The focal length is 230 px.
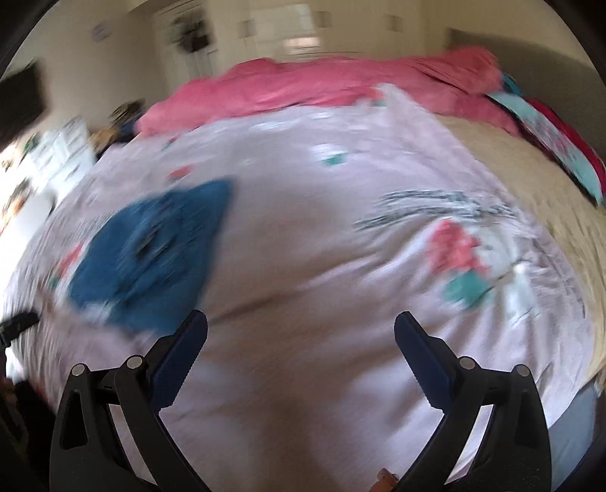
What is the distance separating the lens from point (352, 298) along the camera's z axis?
179mm

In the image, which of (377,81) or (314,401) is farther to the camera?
(377,81)

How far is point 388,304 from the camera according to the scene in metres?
0.167

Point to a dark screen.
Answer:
[19,98]

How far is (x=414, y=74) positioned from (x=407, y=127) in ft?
1.895

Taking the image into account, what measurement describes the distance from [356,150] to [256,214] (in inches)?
8.13

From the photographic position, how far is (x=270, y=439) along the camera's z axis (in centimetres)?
10.9

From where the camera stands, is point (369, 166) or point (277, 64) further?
point (277, 64)

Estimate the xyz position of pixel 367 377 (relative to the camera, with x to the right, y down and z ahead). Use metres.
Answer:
(0.044, 0.085, 0.132)

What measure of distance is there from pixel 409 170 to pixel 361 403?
0.975ft

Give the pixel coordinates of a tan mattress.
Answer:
(530,167)

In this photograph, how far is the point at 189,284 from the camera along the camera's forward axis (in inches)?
7.57

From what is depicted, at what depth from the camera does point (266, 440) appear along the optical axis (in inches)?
4.27

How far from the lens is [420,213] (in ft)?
0.757

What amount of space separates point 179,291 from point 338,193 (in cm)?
21.4

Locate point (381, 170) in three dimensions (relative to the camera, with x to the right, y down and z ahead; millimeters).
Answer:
(115, -113, 305)

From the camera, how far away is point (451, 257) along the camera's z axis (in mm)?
179

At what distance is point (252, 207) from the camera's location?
287mm

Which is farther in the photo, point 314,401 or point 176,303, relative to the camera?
point 176,303
